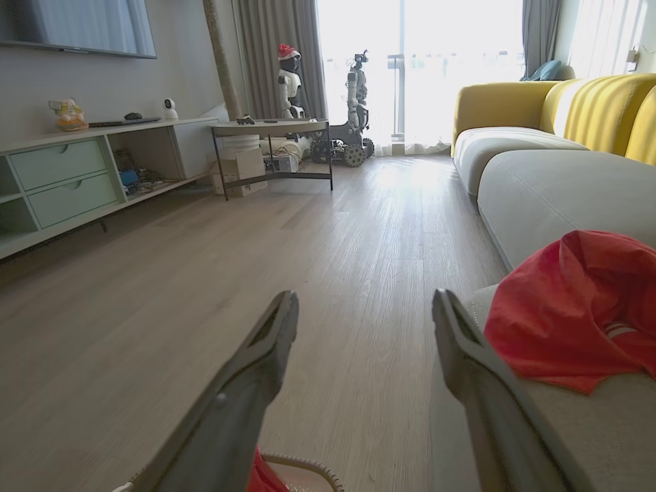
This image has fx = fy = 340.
- the surface at (167, 303) or the low cabinet at (55, 184) nearer camera: The surface at (167, 303)
